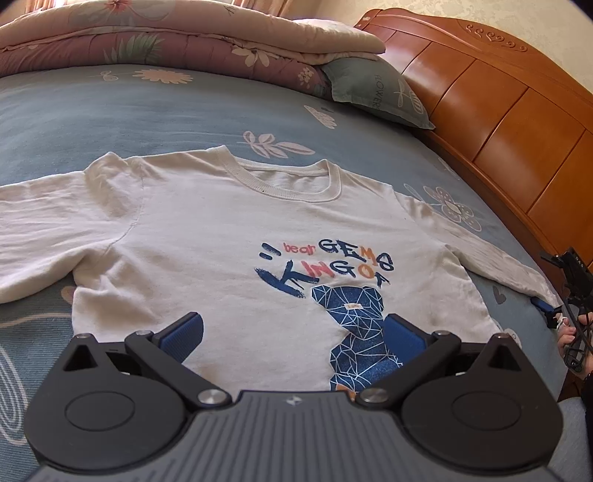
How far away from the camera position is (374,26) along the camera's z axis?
44.74 inches

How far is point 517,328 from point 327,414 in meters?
0.427

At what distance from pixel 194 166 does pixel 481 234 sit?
0.552 m

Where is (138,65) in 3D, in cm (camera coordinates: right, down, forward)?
(-41.5, -49.2, 52.6)

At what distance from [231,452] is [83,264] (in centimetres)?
17.2

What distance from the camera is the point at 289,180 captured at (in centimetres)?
32.9

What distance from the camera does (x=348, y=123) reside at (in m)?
0.655

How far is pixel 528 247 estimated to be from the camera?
598 millimetres

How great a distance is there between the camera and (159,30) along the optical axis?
512mm

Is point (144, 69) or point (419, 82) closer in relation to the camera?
point (144, 69)

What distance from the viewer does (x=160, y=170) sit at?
257mm

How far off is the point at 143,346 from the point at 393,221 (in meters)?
0.336

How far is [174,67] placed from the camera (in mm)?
600

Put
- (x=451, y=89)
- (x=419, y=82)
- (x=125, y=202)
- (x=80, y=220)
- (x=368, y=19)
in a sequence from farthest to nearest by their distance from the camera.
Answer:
(x=368, y=19), (x=419, y=82), (x=451, y=89), (x=125, y=202), (x=80, y=220)

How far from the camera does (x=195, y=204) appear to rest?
9.59 inches

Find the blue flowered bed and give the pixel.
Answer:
(130, 108)

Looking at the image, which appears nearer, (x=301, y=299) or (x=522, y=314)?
(x=301, y=299)

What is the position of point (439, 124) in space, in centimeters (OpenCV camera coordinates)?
(55.0, -47.5, 86.4)
